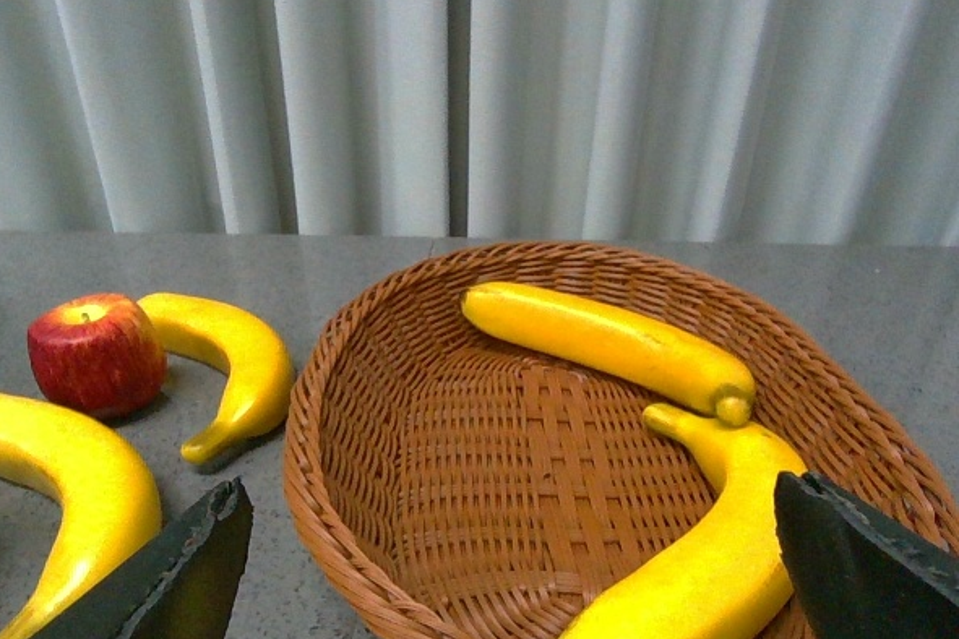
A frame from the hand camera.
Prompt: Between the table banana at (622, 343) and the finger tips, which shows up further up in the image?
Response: The table banana at (622, 343) is further up in the image.

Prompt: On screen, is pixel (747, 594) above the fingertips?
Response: No.

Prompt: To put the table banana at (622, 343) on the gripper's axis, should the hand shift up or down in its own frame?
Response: It's down.

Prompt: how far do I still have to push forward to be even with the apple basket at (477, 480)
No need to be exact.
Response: About 172 mm.

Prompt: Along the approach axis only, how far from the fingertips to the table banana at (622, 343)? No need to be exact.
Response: Around 255 mm to go.

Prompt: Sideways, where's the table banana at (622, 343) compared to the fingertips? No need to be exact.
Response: Probably 98 mm right.

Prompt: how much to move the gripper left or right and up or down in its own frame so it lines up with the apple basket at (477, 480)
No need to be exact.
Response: Go 10 mm right and 149 mm down.

